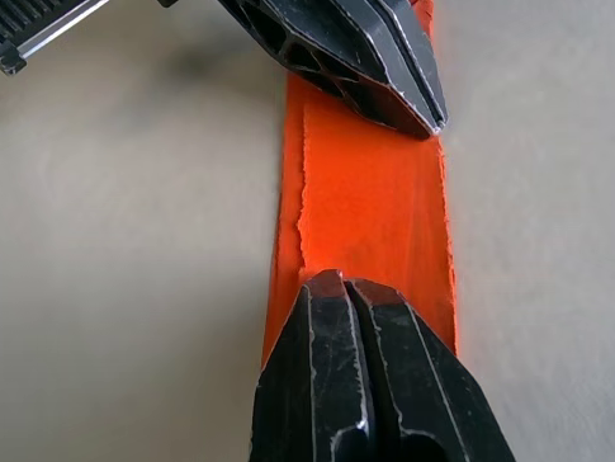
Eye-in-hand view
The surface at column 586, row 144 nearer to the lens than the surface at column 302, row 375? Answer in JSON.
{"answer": false}
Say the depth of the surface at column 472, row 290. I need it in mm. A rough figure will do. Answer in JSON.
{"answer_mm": 110}
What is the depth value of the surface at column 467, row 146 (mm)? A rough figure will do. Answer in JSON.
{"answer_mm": 124}
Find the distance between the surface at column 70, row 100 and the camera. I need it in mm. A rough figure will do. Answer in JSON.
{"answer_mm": 146}
